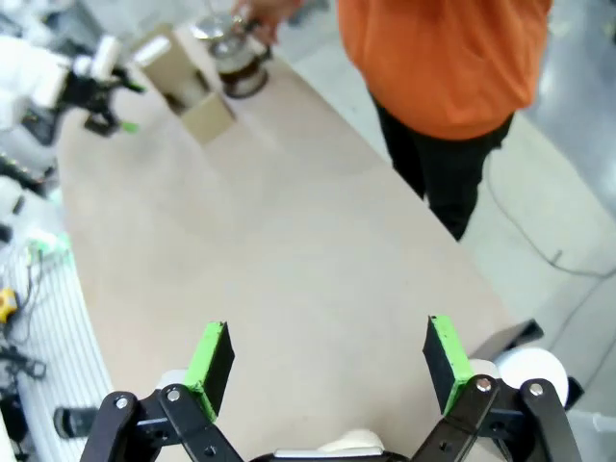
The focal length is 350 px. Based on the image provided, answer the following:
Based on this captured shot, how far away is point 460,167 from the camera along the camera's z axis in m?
0.637

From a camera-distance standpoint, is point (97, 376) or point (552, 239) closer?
point (97, 376)

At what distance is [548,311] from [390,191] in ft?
3.678

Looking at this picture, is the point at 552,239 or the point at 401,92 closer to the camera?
the point at 401,92

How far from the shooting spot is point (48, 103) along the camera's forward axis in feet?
1.356

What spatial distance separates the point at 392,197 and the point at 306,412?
0.339 meters

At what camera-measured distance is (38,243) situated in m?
0.766

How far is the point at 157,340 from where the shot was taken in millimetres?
521

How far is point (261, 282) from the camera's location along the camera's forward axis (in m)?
0.521

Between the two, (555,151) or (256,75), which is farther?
(555,151)

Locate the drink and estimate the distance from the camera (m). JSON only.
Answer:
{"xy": [243, 73], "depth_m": 0.616}

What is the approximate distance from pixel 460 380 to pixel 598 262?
64.76 inches

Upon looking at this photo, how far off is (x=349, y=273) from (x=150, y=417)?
1.404ft

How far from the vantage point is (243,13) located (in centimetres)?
51.4

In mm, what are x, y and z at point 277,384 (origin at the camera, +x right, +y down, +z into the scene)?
(-43, 204, 462)

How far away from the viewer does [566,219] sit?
1.287m

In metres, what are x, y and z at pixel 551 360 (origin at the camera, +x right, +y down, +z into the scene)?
(0.239, 0.120, 0.273)

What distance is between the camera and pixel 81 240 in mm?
629
